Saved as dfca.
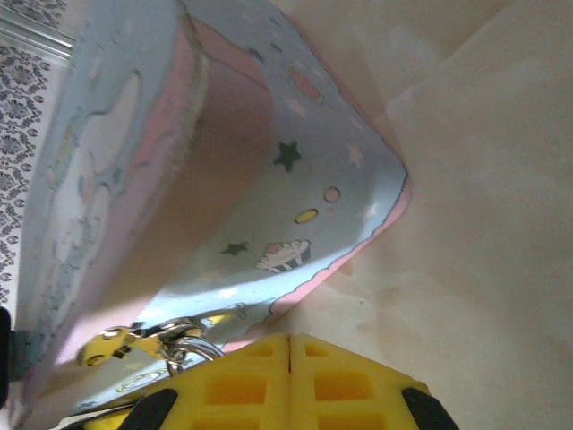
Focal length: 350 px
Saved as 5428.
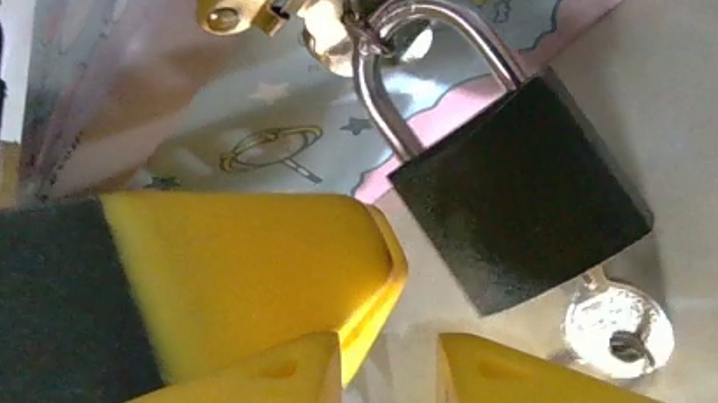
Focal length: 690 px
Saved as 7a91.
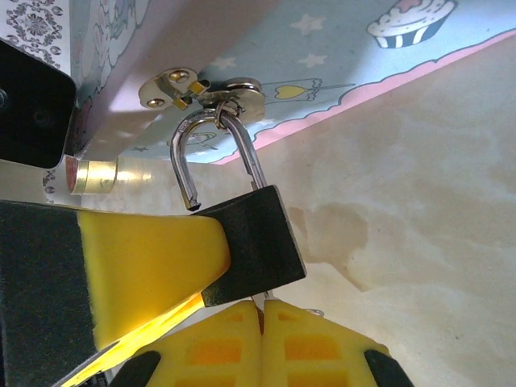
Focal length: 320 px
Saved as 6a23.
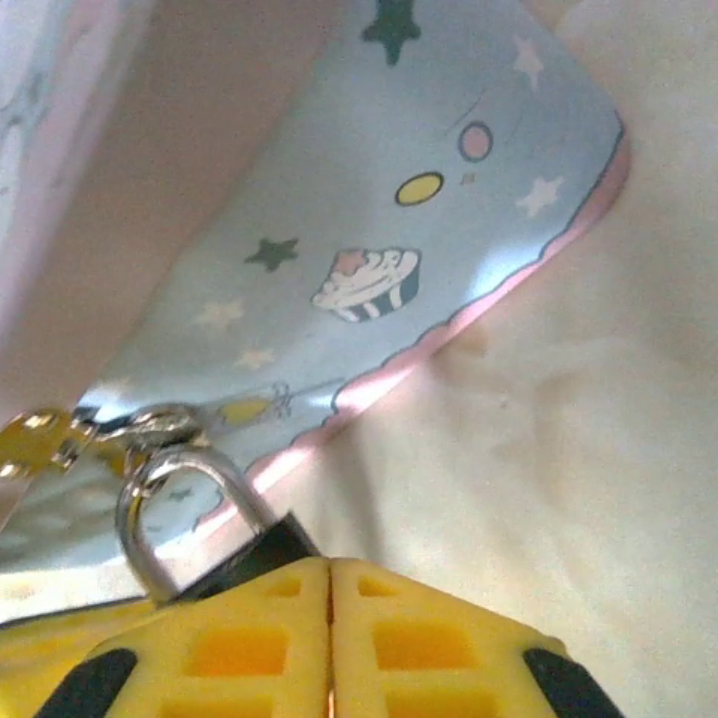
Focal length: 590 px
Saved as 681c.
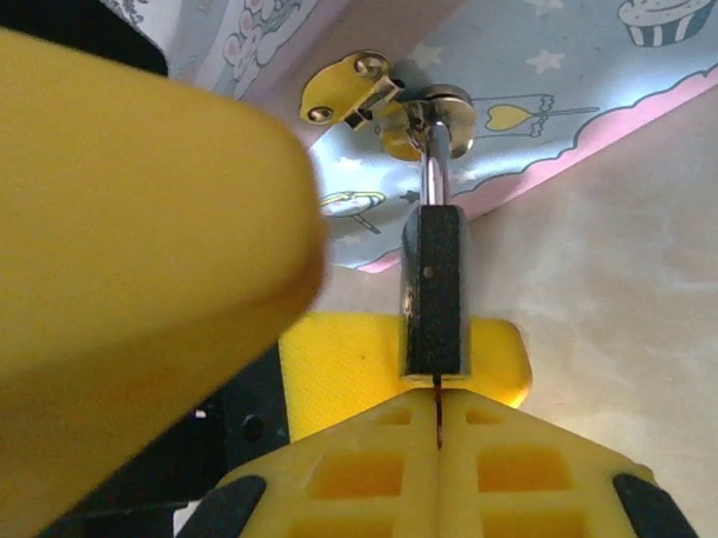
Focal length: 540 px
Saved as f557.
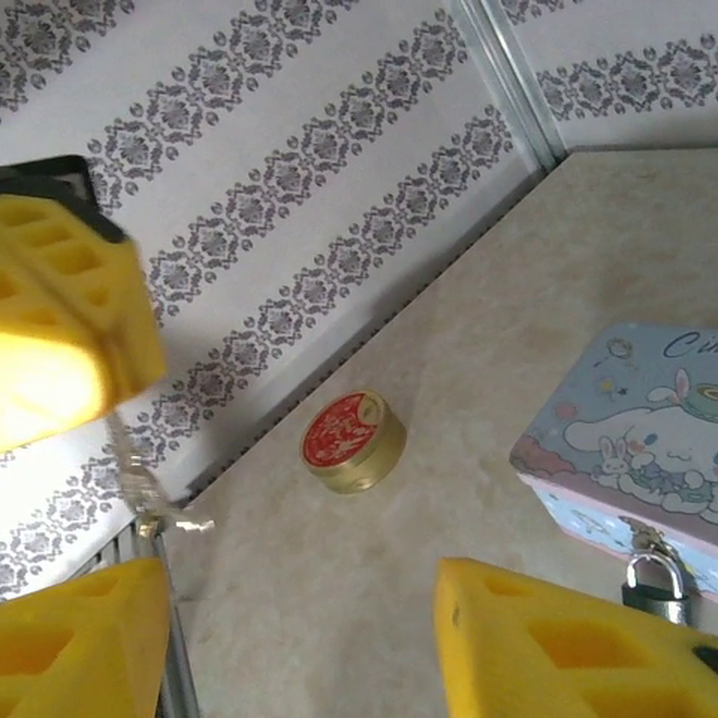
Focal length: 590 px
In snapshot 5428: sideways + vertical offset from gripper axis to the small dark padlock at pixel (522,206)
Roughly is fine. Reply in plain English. Roughly 0.02 meters to the right and 0.02 meters up.
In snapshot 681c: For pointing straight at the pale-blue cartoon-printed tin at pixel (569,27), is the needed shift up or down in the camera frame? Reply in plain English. Up, in its own frame.
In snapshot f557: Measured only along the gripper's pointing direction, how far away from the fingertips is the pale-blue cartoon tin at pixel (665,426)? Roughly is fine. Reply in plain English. 0.20 meters in the pointing direction.
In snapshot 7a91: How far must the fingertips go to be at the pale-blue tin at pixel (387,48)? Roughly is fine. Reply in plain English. About 0.08 meters straight-line.
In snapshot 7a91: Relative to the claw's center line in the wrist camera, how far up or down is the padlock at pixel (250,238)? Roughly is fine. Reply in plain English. Shift 0.02 meters up to line up.
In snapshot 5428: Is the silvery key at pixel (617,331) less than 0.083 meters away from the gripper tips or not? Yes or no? yes
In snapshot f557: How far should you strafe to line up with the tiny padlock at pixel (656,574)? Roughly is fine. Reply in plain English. Close to 0.19 meters to the right.
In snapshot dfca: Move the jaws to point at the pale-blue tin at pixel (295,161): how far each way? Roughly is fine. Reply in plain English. Needs 0.00 meters to the right and 0.05 meters up to point at the pale-blue tin at pixel (295,161).
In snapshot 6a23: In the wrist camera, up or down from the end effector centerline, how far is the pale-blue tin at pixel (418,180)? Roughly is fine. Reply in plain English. Offset is 0.06 meters up.
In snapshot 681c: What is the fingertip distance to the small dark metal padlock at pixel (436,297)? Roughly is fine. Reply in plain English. About 0.02 meters straight-line.
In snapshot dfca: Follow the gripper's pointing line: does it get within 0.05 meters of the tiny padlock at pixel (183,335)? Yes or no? yes
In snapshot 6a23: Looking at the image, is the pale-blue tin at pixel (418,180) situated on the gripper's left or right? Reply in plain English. I'd say right.
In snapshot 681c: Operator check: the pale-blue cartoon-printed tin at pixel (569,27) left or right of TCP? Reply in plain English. Right for the pale-blue cartoon-printed tin at pixel (569,27).
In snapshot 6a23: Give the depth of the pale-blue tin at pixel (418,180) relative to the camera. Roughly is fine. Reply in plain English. 0.07 meters.
